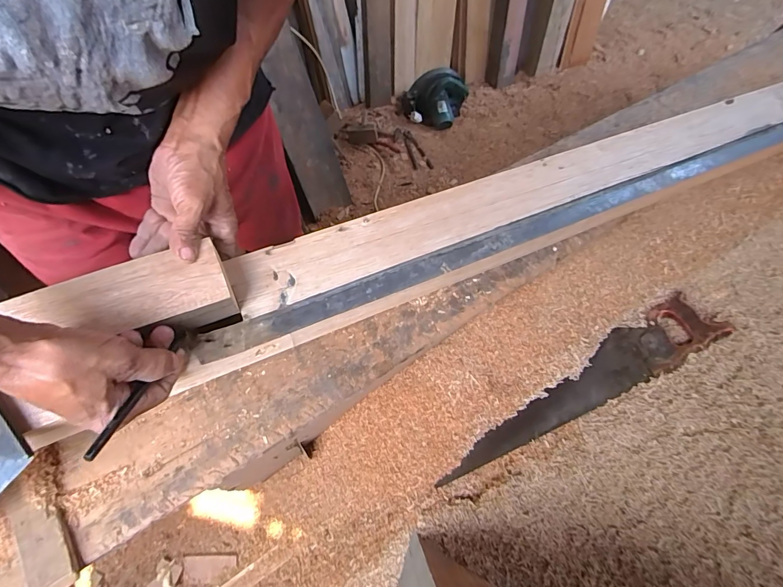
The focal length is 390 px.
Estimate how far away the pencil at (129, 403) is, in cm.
33.2
